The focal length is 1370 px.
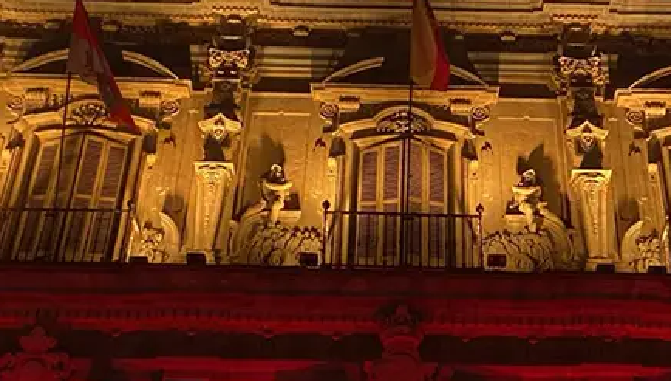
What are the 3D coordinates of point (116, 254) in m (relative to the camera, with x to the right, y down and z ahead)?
(-2.56, 0.75, 16.33)

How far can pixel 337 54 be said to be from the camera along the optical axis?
739 inches

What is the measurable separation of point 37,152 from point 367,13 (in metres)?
4.83

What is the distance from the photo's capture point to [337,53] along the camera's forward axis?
18.8m

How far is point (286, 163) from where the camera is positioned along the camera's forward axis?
1748 cm

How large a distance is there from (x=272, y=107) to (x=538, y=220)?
3.92 m

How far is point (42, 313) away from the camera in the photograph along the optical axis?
15130 millimetres

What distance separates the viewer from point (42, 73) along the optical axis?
60.5 feet

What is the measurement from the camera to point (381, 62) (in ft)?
60.5

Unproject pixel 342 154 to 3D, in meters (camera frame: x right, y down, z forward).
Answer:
(0.09, -0.47, 17.60)

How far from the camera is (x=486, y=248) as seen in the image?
16.3 metres

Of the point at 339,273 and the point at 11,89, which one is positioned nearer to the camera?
the point at 339,273

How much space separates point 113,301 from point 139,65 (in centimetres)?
445

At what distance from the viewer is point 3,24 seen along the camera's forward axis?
19116mm

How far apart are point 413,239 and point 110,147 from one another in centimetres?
428

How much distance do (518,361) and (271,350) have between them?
267 centimetres

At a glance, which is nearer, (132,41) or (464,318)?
(464,318)

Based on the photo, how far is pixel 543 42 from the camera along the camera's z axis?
18.7 metres

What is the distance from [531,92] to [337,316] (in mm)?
4945

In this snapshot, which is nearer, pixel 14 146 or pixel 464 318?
pixel 464 318

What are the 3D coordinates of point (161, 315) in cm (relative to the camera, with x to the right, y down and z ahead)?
(-188, 135, 1505)
